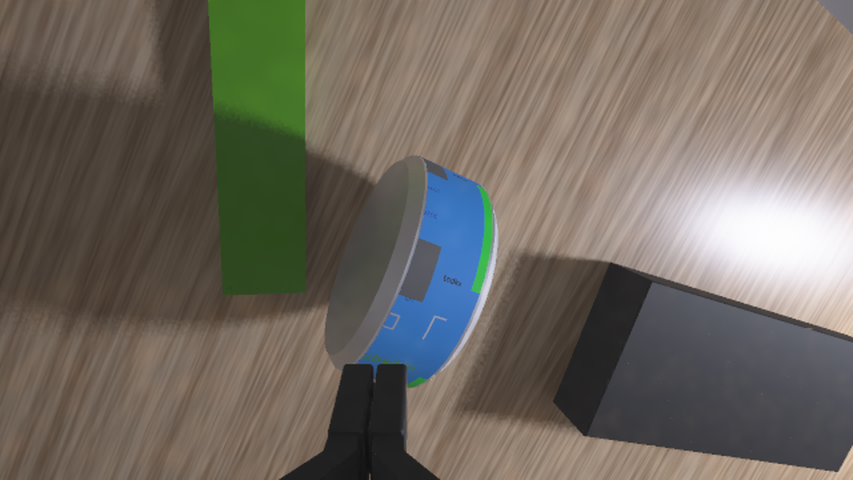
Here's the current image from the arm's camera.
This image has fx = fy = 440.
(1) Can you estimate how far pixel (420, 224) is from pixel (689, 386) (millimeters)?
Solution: 205 millimeters
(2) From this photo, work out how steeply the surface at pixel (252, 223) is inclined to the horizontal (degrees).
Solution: 0°
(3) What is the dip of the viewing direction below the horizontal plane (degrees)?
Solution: 69°
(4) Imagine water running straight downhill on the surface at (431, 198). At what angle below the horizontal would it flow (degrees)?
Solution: 47°
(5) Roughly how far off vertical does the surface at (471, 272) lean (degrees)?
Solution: 69°
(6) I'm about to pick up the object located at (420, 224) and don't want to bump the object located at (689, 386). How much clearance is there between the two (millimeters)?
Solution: 108 millimeters
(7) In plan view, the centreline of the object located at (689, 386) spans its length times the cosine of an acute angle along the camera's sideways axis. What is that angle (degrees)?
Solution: 19°
